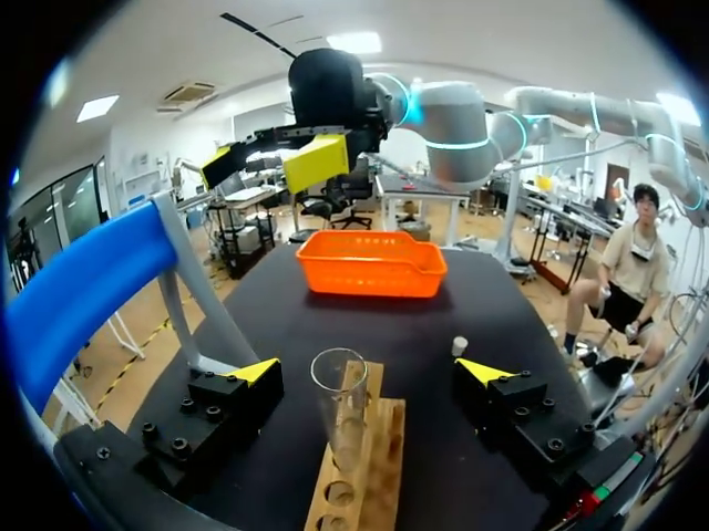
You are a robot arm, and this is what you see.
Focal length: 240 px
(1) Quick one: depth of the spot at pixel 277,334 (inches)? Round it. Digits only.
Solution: 15
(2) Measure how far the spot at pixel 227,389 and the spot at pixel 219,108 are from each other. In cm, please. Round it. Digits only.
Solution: 576
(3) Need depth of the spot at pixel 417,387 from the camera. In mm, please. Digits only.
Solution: 290
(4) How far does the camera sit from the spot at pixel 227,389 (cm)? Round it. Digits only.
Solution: 6
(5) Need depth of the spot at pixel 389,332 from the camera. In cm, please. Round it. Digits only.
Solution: 39
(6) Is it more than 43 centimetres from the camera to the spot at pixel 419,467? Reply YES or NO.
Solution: NO.
